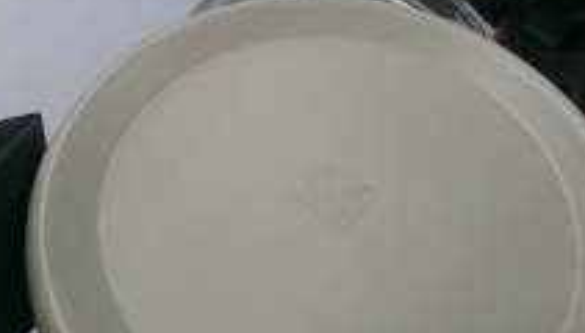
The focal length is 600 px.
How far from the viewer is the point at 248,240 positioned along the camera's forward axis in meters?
0.074

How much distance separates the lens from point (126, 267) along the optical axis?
0.071 metres

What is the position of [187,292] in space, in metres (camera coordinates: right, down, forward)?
(-0.012, 0.015, 0.070)

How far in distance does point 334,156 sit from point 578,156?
0.033 metres

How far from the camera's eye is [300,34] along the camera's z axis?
0.296 ft

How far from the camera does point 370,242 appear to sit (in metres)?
0.074

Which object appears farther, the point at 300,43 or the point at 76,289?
the point at 300,43

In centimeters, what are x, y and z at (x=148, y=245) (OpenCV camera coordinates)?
(-1.8, 1.0, 7.3)

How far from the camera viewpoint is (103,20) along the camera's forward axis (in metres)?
0.367

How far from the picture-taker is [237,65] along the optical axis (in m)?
0.087

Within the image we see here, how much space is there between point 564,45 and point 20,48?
11.69 inches

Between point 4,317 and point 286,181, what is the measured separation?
40mm

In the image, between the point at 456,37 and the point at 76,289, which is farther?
the point at 456,37

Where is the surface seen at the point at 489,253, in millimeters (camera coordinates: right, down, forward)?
(24, 11, 74)

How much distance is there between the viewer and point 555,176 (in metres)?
0.080

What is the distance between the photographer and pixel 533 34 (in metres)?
0.171

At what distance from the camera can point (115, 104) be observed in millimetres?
82

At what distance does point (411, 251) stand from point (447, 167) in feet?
0.044

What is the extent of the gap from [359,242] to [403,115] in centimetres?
2.1

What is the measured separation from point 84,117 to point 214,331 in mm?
34
